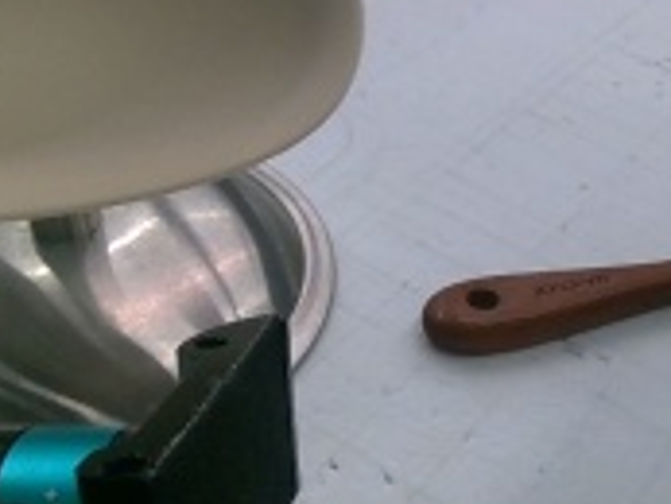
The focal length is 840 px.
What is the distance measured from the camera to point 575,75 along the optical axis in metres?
0.37

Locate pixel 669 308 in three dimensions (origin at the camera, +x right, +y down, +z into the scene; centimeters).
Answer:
(10.8, 1.8, 25.9)

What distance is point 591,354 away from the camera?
0.24 meters

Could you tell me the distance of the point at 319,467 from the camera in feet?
0.71

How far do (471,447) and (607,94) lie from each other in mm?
200

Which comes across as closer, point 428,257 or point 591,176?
point 428,257

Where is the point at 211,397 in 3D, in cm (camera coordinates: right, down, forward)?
(-1.1, 1.4, 8.2)

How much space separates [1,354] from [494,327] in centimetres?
13.2

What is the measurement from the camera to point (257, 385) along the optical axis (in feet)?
0.31

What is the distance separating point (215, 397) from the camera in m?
0.08

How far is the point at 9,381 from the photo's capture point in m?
0.23

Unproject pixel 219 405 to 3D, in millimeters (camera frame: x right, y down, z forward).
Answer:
(-11, 15, 83)

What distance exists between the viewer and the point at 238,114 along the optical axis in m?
0.21

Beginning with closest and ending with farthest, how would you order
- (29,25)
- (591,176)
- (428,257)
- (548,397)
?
1. (29,25)
2. (548,397)
3. (428,257)
4. (591,176)

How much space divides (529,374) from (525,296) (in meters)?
0.02

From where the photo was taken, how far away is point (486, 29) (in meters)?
0.40

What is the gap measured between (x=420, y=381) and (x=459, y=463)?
2.9cm

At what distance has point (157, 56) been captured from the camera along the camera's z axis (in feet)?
0.69

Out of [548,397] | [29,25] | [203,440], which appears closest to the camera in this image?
[203,440]

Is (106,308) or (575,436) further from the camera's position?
(106,308)

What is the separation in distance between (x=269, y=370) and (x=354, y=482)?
4.83 inches

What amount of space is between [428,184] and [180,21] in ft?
0.40

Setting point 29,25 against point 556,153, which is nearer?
point 29,25
